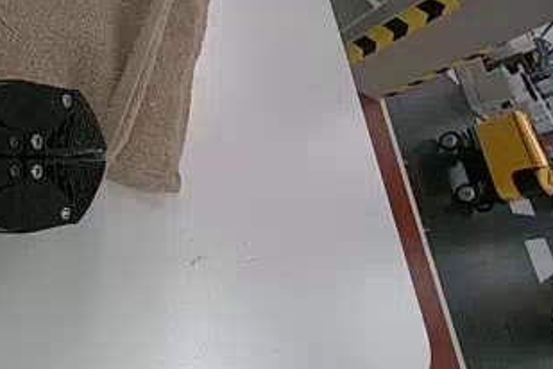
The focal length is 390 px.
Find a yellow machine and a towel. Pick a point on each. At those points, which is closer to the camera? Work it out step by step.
Yellow machine: pixel (518, 162), depth ~ 329.5 cm
Towel: pixel (74, 15), depth ~ 24.1 cm
Compare the depths: 24.1 < 329.5
Closer: towel
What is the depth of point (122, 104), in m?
0.232
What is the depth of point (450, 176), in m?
3.762
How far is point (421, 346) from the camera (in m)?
0.423
